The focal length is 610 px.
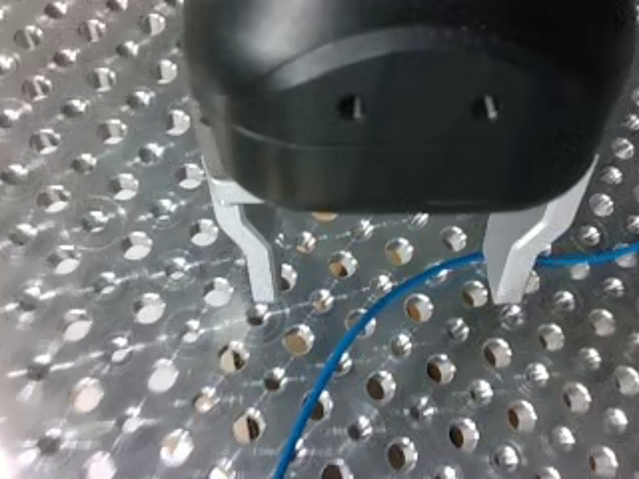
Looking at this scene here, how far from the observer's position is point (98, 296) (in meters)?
0.18

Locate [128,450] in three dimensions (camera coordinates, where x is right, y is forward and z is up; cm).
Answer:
(-5.1, 16.3, -5.6)

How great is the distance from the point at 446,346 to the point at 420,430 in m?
0.03

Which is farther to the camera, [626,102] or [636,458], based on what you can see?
[626,102]

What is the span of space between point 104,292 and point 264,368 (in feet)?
0.17

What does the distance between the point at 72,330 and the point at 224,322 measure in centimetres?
4.2

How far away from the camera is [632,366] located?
0.20 metres

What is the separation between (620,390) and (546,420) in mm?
29

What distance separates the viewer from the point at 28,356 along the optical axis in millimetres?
169

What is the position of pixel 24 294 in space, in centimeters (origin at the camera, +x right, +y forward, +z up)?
(-8.3, 17.5, -1.6)

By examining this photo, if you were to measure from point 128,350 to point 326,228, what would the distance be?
0.07m

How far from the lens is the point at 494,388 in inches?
7.32

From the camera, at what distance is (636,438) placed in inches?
7.34

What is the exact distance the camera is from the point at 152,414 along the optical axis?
168 millimetres

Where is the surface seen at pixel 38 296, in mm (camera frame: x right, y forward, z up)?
(-80, 176, -16)

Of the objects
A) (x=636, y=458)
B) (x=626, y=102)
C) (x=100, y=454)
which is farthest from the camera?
(x=626, y=102)

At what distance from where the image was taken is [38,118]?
197 millimetres

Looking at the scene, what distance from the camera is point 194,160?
20.0 centimetres

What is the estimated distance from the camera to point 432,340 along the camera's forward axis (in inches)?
7.43

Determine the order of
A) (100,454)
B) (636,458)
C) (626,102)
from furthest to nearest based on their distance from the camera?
(626,102) > (636,458) > (100,454)

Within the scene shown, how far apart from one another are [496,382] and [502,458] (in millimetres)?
23

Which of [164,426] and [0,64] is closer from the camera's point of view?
[164,426]
